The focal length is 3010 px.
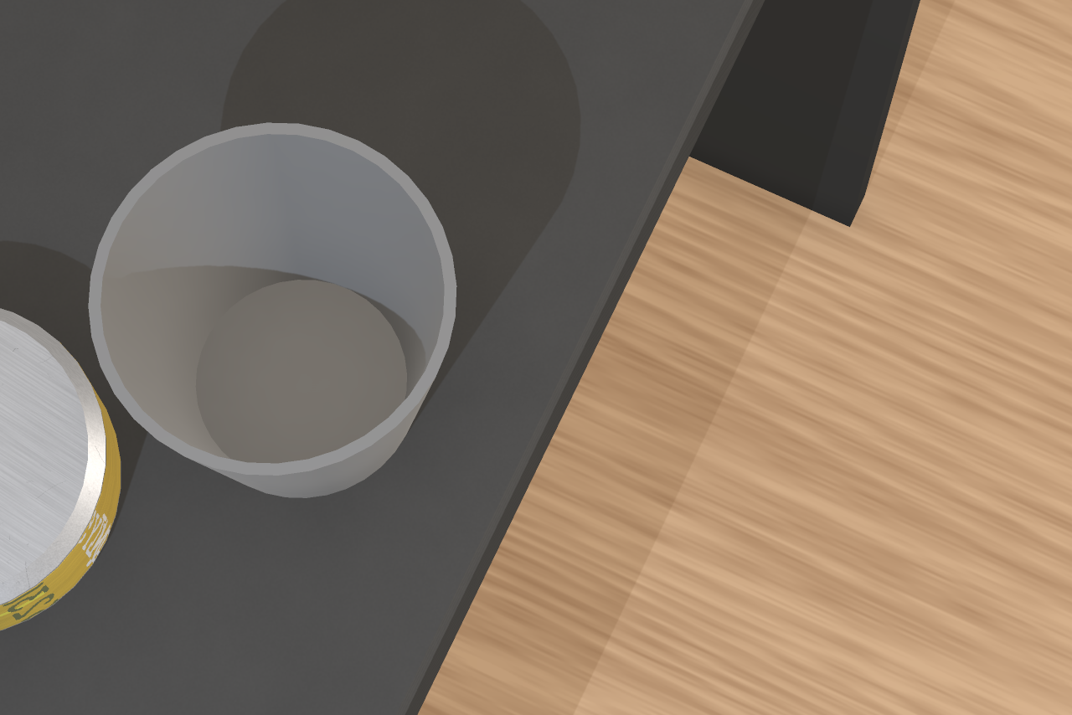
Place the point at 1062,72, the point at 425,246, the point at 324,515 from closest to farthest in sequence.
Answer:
1. the point at 425,246
2. the point at 324,515
3. the point at 1062,72

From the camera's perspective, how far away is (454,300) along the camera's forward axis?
0.736 meters

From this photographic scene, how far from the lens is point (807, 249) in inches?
64.95

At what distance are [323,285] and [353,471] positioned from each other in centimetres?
7.2

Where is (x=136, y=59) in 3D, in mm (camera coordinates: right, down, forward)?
(-112, -84, 843)

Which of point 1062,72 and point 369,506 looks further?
point 1062,72

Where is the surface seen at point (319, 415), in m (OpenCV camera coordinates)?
(-0.058, 0.016, 0.811)

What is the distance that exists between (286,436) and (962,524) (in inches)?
33.61

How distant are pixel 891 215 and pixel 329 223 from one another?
90.3 centimetres

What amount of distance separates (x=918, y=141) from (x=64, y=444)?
959 mm

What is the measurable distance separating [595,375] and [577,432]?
0.109ft

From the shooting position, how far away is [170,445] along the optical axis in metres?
0.727

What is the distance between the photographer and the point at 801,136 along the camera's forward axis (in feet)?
5.111

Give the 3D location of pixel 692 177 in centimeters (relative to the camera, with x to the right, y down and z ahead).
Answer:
(8.6, -9.9, 166.2)

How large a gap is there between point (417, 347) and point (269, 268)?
0.168 feet

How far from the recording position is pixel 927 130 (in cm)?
166.7

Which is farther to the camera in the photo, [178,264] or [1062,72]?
[1062,72]

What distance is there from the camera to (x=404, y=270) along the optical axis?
0.780 meters

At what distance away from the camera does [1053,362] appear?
1.631 meters

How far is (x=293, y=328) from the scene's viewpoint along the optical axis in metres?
0.817

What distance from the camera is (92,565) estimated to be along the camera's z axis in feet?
2.640

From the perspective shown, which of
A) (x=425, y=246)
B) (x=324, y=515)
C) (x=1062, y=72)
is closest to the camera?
(x=425, y=246)
